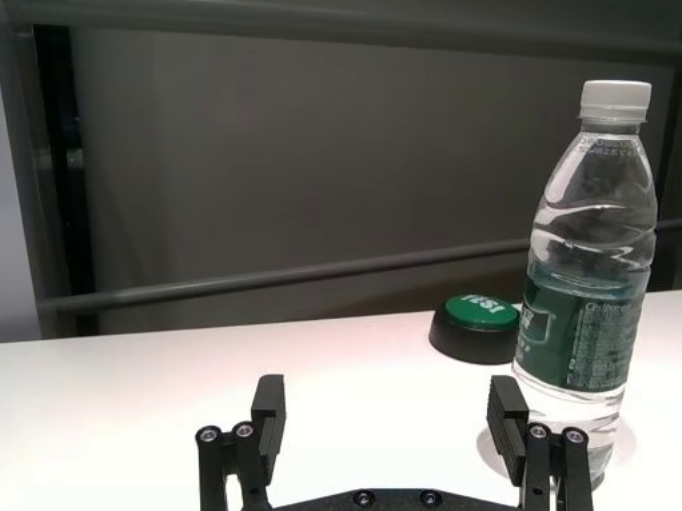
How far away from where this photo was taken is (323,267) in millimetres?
785

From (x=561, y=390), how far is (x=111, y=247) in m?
0.764

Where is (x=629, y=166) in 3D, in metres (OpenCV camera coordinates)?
(0.142, -0.044, 0.250)

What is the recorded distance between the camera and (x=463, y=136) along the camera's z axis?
1030 mm

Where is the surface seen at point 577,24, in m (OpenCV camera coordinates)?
(0.489, -0.478, 1.052)

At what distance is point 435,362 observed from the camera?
442 millimetres

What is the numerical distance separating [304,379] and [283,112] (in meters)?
0.588

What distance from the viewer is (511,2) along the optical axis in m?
0.983

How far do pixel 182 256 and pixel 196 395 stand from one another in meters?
0.546

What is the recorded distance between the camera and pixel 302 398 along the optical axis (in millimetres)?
386

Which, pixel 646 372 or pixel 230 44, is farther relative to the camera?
pixel 230 44

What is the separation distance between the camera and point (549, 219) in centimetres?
26.8

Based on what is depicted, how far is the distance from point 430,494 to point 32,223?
20.86 inches

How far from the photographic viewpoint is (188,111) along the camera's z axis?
832mm

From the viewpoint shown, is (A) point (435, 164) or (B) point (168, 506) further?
(A) point (435, 164)

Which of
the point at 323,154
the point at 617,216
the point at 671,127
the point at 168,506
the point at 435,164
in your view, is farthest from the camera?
the point at 671,127

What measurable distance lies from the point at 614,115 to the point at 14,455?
0.389 m

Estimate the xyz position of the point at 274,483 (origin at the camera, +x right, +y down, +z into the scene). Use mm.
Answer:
(-38, 131, 302)

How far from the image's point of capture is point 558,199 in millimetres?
264

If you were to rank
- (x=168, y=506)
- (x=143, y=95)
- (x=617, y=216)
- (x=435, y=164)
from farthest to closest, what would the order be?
(x=435, y=164) > (x=143, y=95) > (x=168, y=506) > (x=617, y=216)

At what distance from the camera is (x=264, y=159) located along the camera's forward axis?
899mm

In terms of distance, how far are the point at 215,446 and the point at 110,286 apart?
811 mm

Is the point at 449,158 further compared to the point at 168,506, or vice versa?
the point at 449,158
